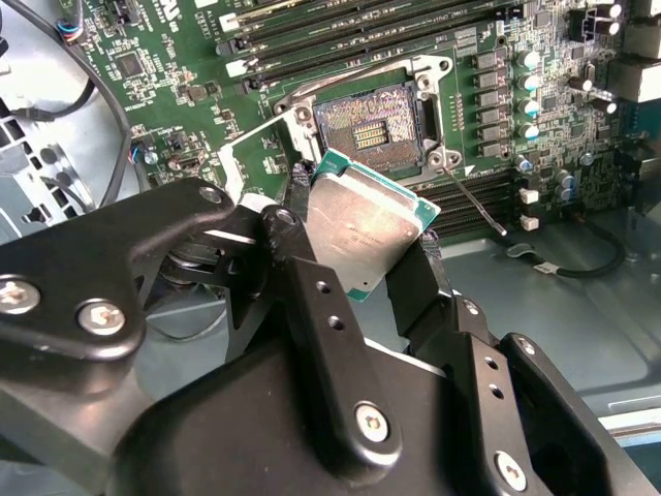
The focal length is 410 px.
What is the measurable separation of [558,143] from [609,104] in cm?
3.2

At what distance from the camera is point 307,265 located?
0.096 m

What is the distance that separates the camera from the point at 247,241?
11.1 cm

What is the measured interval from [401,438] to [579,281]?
21.5 cm

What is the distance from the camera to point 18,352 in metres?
0.054

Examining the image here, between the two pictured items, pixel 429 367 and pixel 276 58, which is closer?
pixel 429 367

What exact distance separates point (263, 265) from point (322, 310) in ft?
0.105

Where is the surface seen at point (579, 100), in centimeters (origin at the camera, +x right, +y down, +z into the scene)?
(14.7, -8.5, 23.7)

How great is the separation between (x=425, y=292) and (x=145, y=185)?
0.196m

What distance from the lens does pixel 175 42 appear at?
8.60 inches

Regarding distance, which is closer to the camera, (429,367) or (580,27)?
(429,367)

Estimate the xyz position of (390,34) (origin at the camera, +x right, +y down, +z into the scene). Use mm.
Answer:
(33, -112, 216)

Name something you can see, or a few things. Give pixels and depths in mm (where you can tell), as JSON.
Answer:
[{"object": "cpu cover", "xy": [264, 149], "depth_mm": 251}, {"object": "thin locking lever", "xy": [469, 193]}]

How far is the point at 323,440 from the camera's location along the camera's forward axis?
0.062m

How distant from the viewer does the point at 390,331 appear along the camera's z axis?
0.775 ft

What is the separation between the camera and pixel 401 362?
90 mm

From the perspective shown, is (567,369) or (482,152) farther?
(482,152)

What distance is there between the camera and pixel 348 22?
0.696 ft
